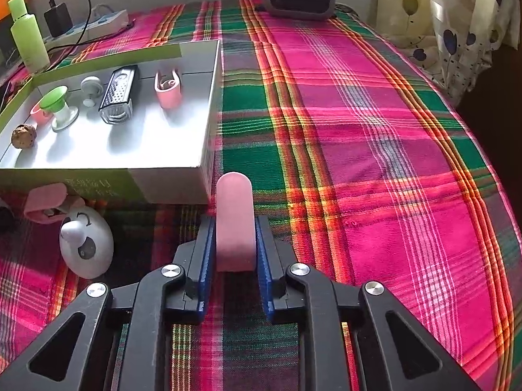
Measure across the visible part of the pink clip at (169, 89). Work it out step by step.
Physical size ≈ 2.0 cm
Edge pixels: (155, 91), (180, 88)
Apparent size = √((180 − 155)² + (91 − 88)²) = 25 px
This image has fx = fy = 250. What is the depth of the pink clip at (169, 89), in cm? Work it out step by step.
Depth = focal length × physical size ÷ apparent size = 250 × 2.0 ÷ 25 = 20.0 cm
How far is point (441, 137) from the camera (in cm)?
16.0
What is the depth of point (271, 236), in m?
0.101
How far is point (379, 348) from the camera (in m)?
0.041
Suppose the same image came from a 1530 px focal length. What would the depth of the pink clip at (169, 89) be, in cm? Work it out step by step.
Depth = focal length × physical size ÷ apparent size = 1530 × 2.0 ÷ 25 = 122.4 cm
